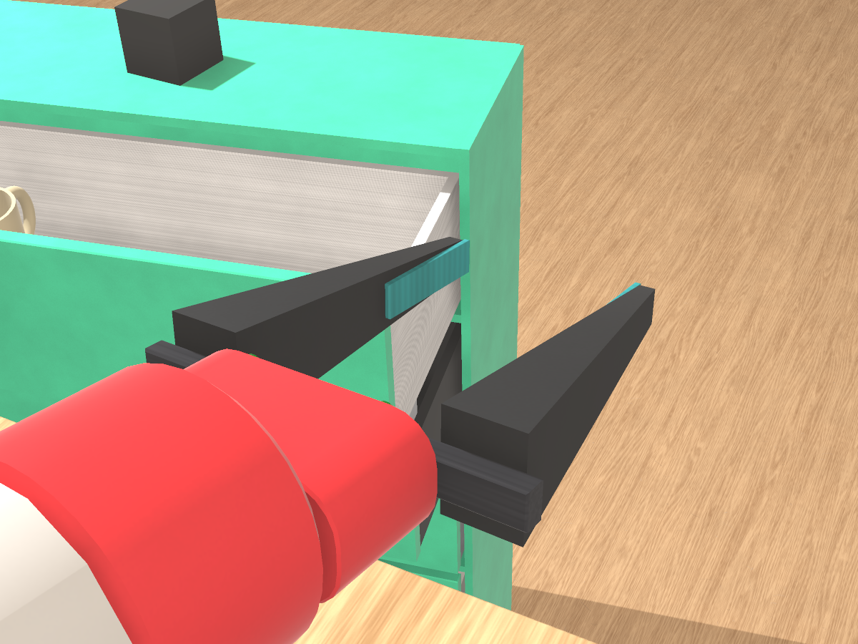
Determine whether the spot at (x=551, y=396) or the spot at (x=101, y=371) is closer to the camera.
The spot at (x=551, y=396)
distance from camera to the spot at (x=570, y=480)?
Around 63.0 in
The spot at (x=614, y=175) or the spot at (x=530, y=479), farther from camera?
The spot at (x=614, y=175)
Let me know the depth of the spot at (x=724, y=488).
Around 62.1 in
Can you estimate how far the spot at (x=570, y=480) is from the spot at (x=724, y=488)?
Around 8.3 in
What depth does the camera see the spot at (x=72, y=454) at?
Around 6.7 in
What is the distance between the spot at (x=101, y=371) and the spot at (x=614, y=175), measured point to point?
Around 63.9 in
Distance of the spot at (x=551, y=396) relative to the spot at (x=530, y=479)?
Around 0.8 in
